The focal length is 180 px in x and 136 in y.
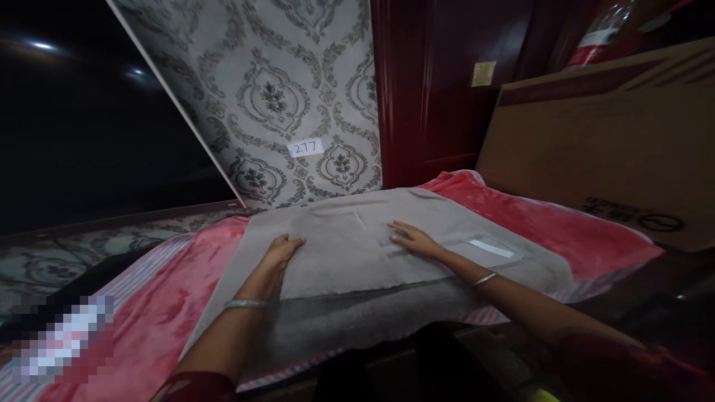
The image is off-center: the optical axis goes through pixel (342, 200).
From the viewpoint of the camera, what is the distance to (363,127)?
27.04 inches

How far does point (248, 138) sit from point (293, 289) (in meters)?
0.624

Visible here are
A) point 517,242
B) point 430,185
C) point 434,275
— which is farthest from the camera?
point 430,185

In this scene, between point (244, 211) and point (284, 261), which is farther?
point (244, 211)

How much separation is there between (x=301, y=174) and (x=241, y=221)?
1.144ft

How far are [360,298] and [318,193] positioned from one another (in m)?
0.559

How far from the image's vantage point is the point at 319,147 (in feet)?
2.274

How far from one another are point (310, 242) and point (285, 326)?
0.206 metres

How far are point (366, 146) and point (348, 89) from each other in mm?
249

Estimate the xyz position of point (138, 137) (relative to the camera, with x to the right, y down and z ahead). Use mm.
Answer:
(-2043, -833, 1791)

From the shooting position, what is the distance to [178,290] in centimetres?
45.8

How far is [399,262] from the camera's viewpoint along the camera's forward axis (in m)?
0.426

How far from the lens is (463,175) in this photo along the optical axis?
0.836 meters

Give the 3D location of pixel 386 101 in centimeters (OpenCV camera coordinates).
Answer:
(14.8, -46.2, 63.5)

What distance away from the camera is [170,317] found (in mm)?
392

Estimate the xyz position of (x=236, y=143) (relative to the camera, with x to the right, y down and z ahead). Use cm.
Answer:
(-37.6, -26.1, 62.4)

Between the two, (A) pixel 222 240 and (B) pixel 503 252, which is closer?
(B) pixel 503 252

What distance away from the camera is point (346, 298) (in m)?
0.363

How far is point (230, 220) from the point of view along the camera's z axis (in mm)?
738

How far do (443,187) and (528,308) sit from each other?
0.633 metres

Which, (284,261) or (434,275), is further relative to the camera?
(434,275)

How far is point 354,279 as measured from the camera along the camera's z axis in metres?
0.364

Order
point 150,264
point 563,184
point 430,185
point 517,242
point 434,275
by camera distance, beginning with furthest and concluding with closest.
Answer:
point 430,185 → point 150,264 → point 563,184 → point 517,242 → point 434,275
